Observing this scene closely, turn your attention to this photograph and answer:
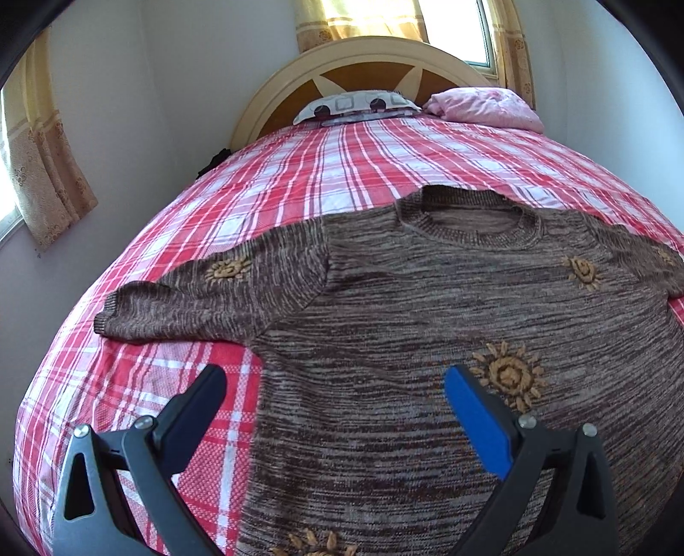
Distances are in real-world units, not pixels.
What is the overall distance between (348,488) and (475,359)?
10.8cm

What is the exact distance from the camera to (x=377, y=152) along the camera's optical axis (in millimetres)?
560

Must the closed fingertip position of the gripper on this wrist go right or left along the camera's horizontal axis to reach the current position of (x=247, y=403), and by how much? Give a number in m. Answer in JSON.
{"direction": "left", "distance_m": 0.058}

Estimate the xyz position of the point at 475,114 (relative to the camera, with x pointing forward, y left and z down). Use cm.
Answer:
(85.4, -63.8, -79.9)

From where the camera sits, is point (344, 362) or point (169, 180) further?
point (169, 180)

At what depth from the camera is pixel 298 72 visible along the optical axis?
1156 millimetres

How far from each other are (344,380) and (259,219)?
0.293 m

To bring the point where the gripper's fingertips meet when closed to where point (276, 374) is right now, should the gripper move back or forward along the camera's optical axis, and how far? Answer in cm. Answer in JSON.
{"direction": "forward", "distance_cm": 3.5}

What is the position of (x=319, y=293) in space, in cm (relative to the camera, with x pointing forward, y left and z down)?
(21.7, 1.2, 0.1)

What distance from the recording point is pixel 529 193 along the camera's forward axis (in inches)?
12.10

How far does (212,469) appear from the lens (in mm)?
122

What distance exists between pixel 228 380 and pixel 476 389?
163mm

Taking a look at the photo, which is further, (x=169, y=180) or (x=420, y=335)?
(x=169, y=180)

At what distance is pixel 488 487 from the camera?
0.287 feet

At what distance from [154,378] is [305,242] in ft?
0.682

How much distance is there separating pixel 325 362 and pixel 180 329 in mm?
142

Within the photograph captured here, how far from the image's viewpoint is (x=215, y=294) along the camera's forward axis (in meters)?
0.247

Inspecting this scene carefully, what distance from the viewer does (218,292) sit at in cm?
24.8

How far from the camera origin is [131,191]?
112.6cm

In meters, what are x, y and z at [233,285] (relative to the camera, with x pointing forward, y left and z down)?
(0.250, 0.101, -0.007)

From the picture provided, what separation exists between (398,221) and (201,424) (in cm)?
26.0

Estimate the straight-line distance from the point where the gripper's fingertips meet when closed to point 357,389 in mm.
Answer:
34

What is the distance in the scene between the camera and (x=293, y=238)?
0.292m

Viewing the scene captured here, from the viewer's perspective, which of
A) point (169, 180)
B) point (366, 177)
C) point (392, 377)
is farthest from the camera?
point (169, 180)

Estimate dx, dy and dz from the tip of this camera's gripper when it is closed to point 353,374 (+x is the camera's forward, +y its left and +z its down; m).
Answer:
(0.027, -0.012, 0.017)

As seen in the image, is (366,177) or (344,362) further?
(366,177)

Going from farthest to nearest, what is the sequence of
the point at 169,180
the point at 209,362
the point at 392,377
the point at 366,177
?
the point at 169,180 → the point at 366,177 → the point at 209,362 → the point at 392,377
